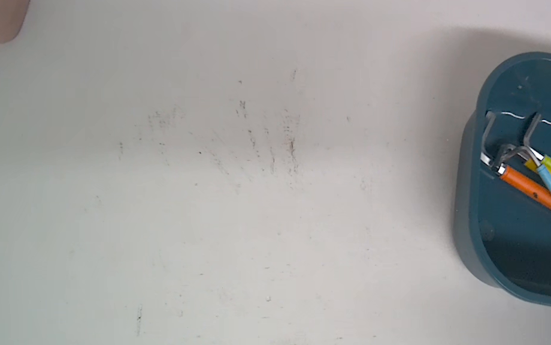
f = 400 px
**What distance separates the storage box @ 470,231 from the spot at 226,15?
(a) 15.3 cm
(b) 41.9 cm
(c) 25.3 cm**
c

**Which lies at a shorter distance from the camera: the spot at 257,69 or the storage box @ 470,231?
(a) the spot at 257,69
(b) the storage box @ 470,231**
b

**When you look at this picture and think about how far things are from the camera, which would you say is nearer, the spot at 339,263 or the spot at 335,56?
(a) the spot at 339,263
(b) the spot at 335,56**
a

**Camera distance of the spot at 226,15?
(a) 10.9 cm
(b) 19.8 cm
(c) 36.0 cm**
c

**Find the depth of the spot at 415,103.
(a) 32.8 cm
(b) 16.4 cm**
a

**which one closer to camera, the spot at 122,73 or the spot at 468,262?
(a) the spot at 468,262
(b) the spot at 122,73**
a

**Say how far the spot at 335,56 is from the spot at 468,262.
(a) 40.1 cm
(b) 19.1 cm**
b

